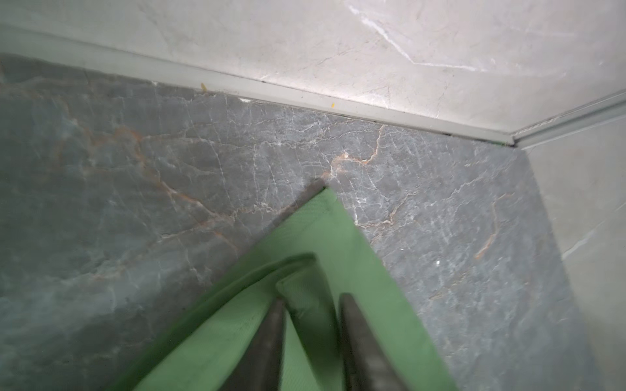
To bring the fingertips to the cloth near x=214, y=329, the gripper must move 2.4 inches left, 1.8 inches down and 0.8 inches forward.
